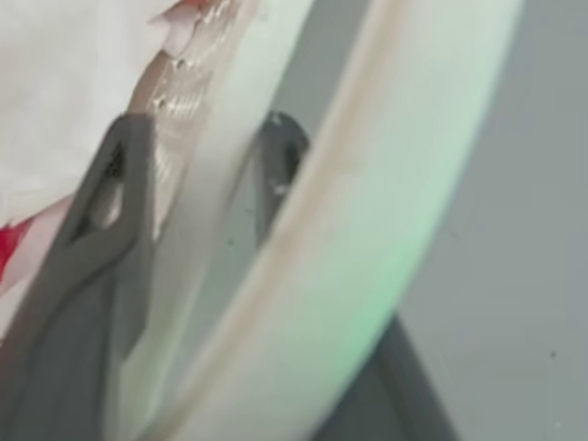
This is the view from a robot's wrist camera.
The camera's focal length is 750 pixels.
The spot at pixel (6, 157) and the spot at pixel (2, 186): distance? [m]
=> 0.01
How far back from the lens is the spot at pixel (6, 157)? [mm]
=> 221
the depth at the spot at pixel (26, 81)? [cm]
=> 22
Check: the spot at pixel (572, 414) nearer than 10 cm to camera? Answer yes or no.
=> No
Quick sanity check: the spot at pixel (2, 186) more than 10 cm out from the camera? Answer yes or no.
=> Yes
